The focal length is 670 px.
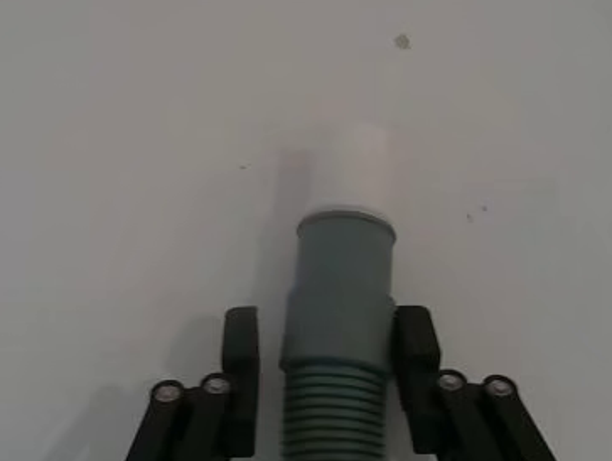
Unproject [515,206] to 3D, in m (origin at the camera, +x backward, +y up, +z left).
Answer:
(-0.197, 0.007, -0.062)

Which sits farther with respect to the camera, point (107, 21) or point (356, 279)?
point (107, 21)

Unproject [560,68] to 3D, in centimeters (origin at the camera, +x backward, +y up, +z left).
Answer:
(-22.1, 5.3, -8.4)

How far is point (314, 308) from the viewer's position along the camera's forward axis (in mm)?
161

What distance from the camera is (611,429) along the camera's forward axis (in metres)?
0.166

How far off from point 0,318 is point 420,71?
5.88 inches

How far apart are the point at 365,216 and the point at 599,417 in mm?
79

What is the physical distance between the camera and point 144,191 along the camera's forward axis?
0.200 meters

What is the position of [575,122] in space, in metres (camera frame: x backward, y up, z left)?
(-0.210, 0.034, -0.085)

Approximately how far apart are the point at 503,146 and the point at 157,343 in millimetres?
119

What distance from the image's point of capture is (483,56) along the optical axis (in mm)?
224

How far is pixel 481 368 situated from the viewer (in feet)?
0.571

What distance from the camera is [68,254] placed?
19.0 centimetres

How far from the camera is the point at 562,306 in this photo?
0.182m

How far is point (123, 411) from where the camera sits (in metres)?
0.170

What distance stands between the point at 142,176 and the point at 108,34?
59 millimetres

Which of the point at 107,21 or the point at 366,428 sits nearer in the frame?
the point at 366,428

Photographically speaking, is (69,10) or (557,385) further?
(69,10)

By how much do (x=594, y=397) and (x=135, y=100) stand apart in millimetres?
162

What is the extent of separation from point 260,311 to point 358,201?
4.0 centimetres

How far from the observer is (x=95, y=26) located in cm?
23.1
